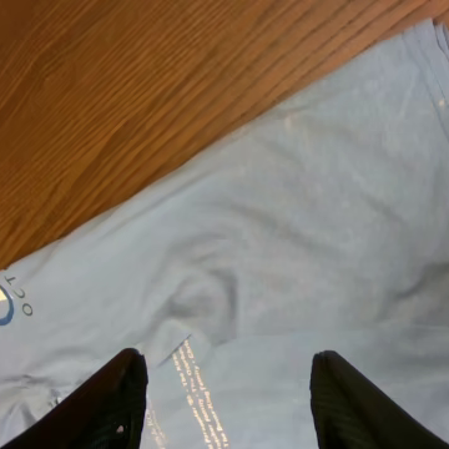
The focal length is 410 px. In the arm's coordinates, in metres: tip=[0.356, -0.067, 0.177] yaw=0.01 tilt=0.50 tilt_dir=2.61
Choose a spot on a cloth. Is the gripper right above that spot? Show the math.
Cloth: pixel (332, 237)
Spot straight below the gripper: (350, 231)
Offset right in the picture ≈ -0.011 m
Offset up in the picture ≈ -0.005 m
Picture right, in the arm's axes = (cos(yaw), sin(yaw)) = (cos(0.01), sin(0.01)) = (1.000, 0.010)
Picture up, in the arm's axes = (-sin(yaw), cos(yaw)) = (-0.010, 1.000)
Move = offset right × picture right + offset up × picture up = -0.011 × (1.000, 0.010) + (-0.005) × (-0.010, 1.000) = (-0.011, -0.005) m
Goal = tip + move = (0.356, -0.067) + (-0.011, -0.005) = (0.345, -0.072) m
Length of the move = √((-0.011)² + (-0.005)²) = 0.012 m
Lined up (within 0.02 m)? 0.012 < 0.02, so yes
